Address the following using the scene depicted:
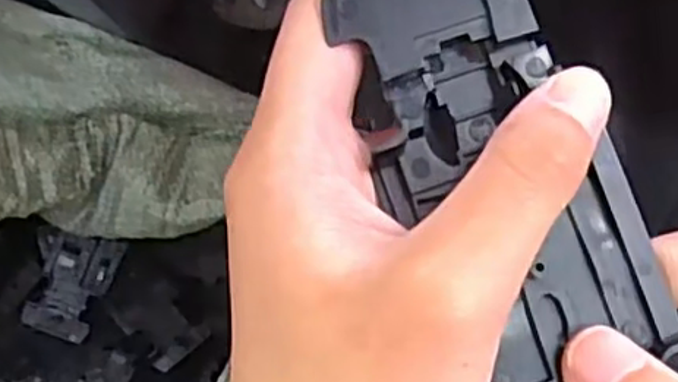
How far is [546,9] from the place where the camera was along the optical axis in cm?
40.7

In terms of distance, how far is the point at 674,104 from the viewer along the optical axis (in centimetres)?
42.1

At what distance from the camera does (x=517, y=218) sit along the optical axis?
0.152 m

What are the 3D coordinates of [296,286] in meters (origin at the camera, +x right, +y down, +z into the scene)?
(-0.007, 0.017, 0.159)

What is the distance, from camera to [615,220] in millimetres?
175

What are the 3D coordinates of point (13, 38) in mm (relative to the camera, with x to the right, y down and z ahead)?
(-215, -100, 607)

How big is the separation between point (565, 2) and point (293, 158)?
0.276m

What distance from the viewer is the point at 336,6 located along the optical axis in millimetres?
178

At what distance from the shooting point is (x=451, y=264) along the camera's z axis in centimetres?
14.8

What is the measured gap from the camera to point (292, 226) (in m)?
0.161

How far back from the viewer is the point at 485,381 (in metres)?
0.154

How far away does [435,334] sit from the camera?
0.146 metres

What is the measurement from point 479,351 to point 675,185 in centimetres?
31.8

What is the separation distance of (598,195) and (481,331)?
1.76 inches

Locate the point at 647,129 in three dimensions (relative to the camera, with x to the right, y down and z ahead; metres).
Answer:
(0.146, -0.028, 0.419)

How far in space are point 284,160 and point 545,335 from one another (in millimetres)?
61

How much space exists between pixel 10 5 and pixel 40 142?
11.9cm
